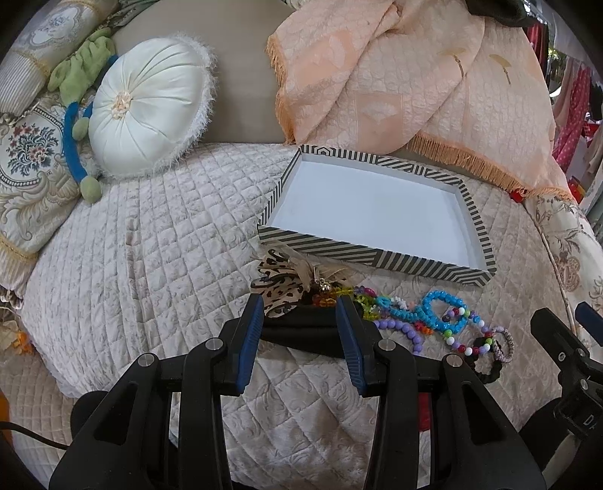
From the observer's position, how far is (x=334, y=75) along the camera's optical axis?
0.362m

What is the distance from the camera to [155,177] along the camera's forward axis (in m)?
0.429

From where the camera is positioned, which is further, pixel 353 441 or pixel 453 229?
pixel 453 229

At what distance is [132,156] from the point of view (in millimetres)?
385

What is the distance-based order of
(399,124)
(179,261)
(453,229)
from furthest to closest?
(399,124) → (453,229) → (179,261)

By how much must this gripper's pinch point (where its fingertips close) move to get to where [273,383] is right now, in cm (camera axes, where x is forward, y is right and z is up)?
(6.0, -2.3, -9.3)

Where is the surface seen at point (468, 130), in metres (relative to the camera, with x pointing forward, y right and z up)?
(0.361, 0.375, 0.257)

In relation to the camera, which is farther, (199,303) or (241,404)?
(199,303)

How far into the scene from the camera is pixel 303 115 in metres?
0.441

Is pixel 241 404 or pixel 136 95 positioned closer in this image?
pixel 241 404

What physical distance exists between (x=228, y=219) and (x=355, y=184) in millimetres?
221

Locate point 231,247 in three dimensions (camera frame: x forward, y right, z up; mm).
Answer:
(303, -89, 0)

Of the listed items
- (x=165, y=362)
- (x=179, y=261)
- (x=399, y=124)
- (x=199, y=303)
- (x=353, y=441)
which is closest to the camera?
(x=165, y=362)

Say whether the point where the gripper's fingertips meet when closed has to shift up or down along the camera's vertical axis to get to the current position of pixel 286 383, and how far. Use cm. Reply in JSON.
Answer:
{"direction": "down", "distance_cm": 9.3}

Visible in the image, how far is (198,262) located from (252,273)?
0.078 metres

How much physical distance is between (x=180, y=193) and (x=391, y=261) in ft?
1.212

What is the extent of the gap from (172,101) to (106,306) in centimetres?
39.7

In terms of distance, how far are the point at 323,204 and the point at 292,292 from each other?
19.1 cm

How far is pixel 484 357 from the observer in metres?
0.186

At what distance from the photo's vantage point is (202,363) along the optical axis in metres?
0.067

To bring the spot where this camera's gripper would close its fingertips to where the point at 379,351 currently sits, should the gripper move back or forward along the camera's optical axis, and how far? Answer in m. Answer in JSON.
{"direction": "back", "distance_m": 0.058}

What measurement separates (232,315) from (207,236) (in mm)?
133

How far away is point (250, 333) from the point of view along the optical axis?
0.287ft

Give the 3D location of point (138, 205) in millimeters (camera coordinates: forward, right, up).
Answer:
(367, -308, 80)

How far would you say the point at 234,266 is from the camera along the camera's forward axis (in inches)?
11.12

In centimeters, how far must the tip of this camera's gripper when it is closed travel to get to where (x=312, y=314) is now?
6.5

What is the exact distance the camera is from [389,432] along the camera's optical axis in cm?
4.2
